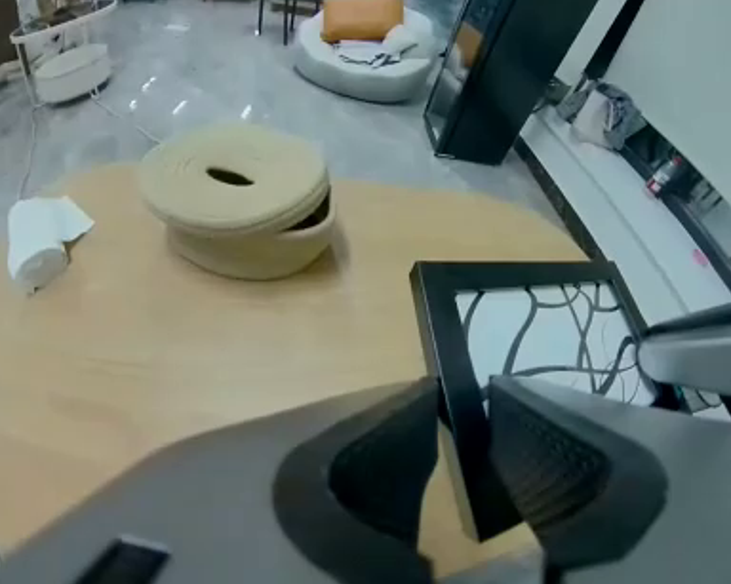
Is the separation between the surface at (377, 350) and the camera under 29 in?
Yes

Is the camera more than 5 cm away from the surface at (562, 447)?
Yes

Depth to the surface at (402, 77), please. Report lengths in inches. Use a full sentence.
Relative to the camera, the surface at (402, 77) sits at a depth of 51.8 in.

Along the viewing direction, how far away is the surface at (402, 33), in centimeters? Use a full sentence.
From the lens, the surface at (402, 33) is about 131.3 cm away.

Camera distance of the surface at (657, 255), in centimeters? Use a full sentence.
The surface at (657, 255) lies at roughly 71.2 cm from the camera.

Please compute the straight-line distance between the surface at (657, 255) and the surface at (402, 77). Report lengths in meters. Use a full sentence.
Taking depth into account, the surface at (657, 255) and the surface at (402, 77) are 1.556 m apart.

